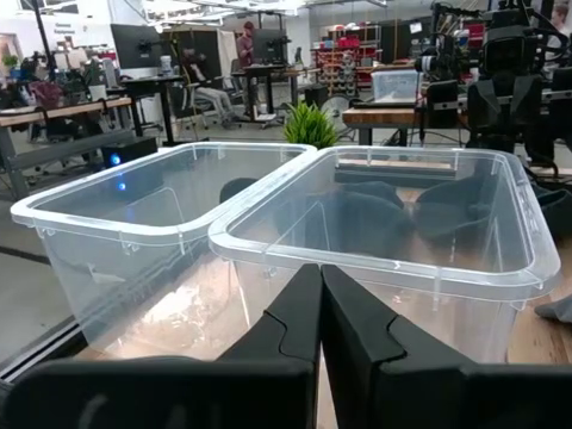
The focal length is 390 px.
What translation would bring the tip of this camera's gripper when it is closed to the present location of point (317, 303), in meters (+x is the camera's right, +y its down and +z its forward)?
(-0.005, -0.002, -0.030)

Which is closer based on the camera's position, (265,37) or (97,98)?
(97,98)

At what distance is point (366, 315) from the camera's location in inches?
2.92

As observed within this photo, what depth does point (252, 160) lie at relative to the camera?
47.3 centimetres

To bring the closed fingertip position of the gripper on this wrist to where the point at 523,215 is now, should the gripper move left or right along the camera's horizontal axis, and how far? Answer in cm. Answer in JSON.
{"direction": "right", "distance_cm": 12.7}

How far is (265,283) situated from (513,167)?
0.728ft

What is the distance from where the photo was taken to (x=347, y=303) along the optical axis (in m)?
0.080

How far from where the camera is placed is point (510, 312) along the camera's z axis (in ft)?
0.581

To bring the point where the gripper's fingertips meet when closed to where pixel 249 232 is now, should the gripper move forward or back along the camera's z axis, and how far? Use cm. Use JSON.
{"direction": "forward", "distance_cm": 16.9}

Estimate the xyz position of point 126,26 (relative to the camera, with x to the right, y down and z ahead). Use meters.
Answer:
(-1.674, -1.975, 4.061)

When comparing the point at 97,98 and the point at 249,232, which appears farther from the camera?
the point at 97,98

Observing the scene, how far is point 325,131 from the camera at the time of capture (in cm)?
73.1

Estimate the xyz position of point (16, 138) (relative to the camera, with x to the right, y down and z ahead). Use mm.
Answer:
(-2181, -611, 3112)

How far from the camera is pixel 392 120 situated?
1.761 metres

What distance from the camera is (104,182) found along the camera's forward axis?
15.24 inches

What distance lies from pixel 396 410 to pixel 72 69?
4080mm

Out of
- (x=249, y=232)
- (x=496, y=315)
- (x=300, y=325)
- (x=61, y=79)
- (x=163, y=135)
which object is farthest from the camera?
(x=163, y=135)

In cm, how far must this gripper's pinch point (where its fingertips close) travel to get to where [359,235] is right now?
35.5

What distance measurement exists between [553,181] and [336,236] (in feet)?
1.454

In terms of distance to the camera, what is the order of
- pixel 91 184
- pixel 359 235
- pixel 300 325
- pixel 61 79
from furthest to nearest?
pixel 61 79
pixel 359 235
pixel 91 184
pixel 300 325

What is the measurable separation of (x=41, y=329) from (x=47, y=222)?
6.196 feet

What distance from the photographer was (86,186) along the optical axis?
1.210 ft

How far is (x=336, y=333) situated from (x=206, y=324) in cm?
26.6

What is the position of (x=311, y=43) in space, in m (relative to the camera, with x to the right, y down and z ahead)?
(0.345, -2.303, 5.199)

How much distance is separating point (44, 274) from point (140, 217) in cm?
231.5

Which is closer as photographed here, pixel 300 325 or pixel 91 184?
pixel 300 325

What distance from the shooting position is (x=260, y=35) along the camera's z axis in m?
5.088
